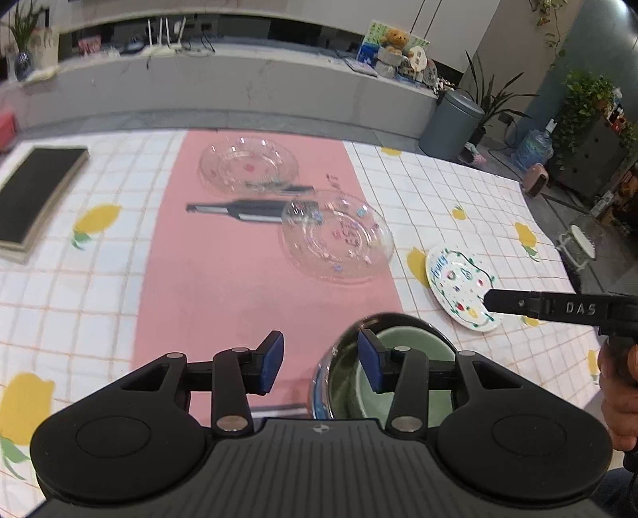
How far is the point at column 180, row 200 from where the picture was taken, in inches? Reply in plain English.
14.1 inches or so.
Which one is less deep in the scene, the point at column 236, row 215 or the grey bin at column 451, row 124? Reply in plain English.
the point at column 236, row 215
So is the point at column 290, row 273 further from the camera than 7 inches, would you say?
Yep.
